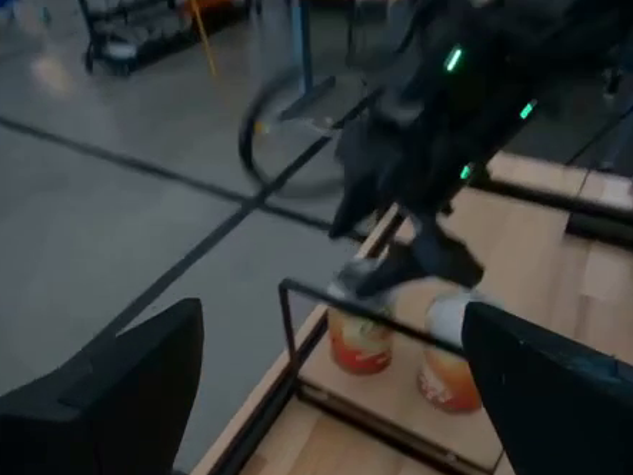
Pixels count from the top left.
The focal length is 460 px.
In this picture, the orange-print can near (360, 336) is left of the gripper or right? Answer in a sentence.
To grasp the orange-print can near (360, 336), the jaws have to slide right.

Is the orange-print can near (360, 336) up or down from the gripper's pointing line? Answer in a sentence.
In gripper coordinates, pointing straight at the orange-print can near (360, 336) requires the gripper to move down.

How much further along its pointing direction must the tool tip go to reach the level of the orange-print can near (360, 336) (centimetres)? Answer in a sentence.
The gripper's remaining advance to be level with the orange-print can near (360, 336) is 27.3 centimetres.

